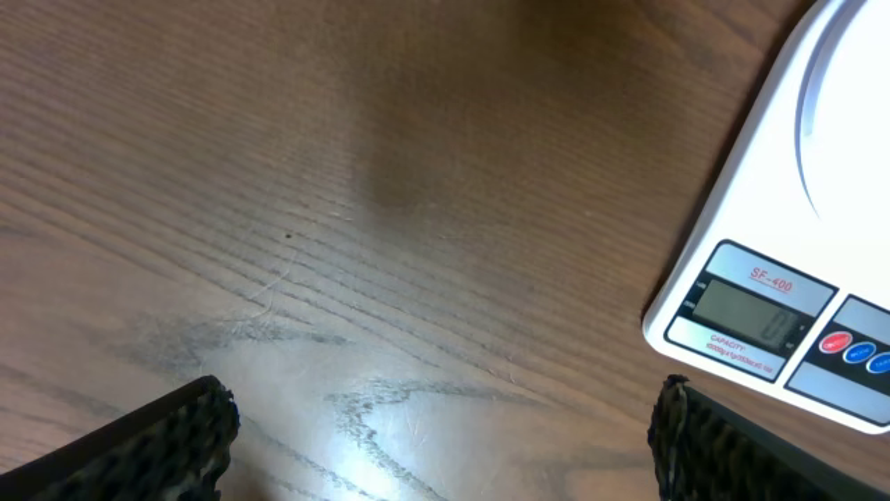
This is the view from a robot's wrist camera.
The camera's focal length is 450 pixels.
end effector approach offset of the scale seen at (768, 313) - 0.11 m
lateral correction for the scale seen at (768, 313) - right
